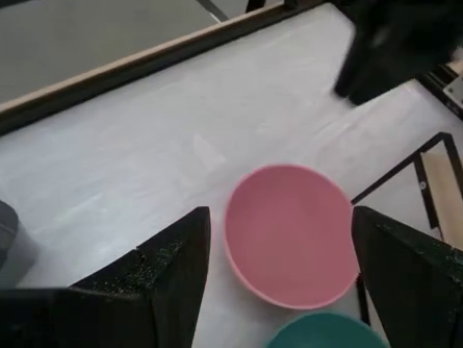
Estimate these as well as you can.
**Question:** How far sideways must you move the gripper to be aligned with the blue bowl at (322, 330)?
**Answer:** 5.8 cm right.

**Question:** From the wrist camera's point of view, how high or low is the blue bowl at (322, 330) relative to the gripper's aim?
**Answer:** 21.1 cm down.

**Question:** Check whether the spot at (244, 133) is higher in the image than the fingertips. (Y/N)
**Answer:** Y.

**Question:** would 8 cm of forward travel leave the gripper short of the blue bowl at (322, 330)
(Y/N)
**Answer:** Y.

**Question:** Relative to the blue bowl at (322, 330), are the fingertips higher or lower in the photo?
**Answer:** Higher.

